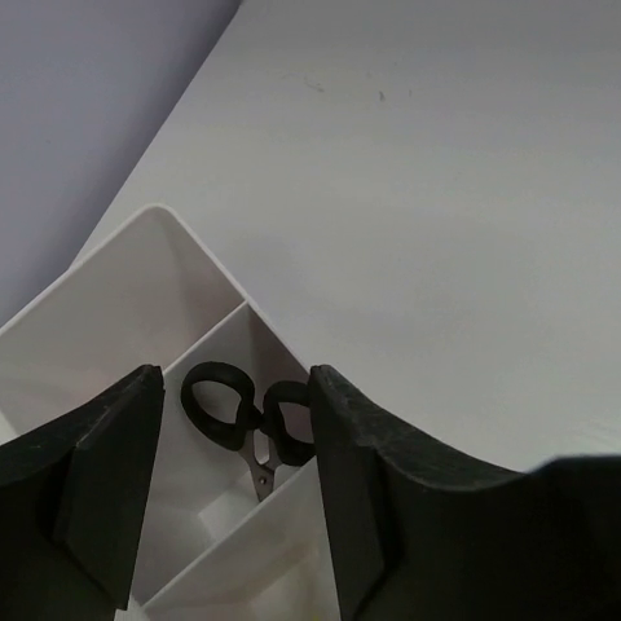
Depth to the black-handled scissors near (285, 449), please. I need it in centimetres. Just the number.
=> 17.5
